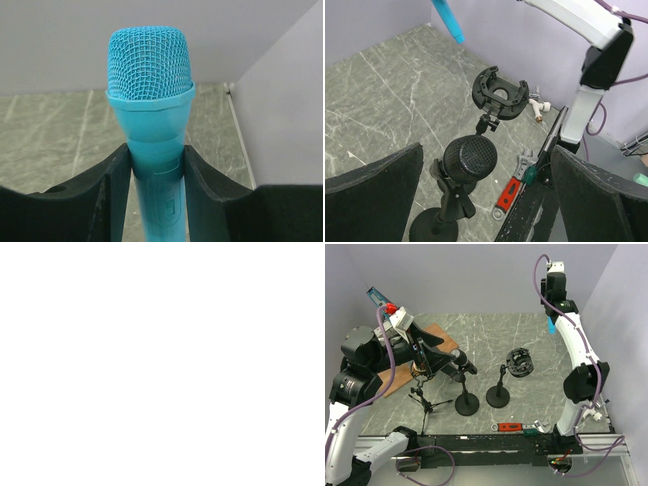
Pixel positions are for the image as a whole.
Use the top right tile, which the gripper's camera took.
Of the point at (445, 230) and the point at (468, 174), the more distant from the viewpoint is the point at (445, 230).
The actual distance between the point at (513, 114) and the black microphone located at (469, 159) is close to 8.9 in.
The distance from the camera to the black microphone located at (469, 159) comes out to 7.1 in.
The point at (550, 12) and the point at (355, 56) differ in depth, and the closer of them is the point at (550, 12).
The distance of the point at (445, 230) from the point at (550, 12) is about 20.2 in.
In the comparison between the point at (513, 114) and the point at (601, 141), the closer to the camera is the point at (513, 114).
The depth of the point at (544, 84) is 35.4 in.
